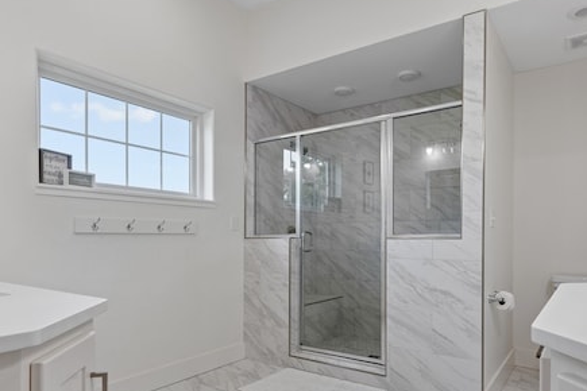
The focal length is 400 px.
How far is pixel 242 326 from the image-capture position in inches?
129

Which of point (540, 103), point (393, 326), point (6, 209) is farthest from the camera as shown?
point (540, 103)

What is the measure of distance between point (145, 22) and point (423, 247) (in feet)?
7.70

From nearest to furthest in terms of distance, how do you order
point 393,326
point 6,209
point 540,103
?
point 6,209, point 393,326, point 540,103

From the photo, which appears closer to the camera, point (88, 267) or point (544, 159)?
point (88, 267)

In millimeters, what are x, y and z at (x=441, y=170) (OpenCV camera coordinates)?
(1029, -168, 2656)

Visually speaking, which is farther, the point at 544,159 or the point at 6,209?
the point at 544,159

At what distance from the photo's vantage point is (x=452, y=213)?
2.42 metres

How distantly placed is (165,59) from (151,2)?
37 cm

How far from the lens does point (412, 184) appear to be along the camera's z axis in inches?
108

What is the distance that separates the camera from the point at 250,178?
342 cm

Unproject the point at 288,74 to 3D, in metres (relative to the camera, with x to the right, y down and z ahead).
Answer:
(-0.03, -0.97, 3.31)

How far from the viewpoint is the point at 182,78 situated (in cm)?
302

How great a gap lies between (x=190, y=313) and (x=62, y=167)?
1.27 m

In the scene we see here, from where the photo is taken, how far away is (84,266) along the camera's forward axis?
240cm

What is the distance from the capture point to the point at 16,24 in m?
2.24

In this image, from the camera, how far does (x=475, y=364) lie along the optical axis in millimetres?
2128

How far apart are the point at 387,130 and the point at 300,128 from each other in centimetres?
145

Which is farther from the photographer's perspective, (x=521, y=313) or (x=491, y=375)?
(x=521, y=313)

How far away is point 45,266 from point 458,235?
7.62 feet

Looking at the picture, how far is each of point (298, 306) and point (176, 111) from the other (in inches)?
69.0

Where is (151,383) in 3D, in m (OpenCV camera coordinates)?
(-0.91, 1.24, 2.61)

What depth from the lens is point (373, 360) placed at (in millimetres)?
2688
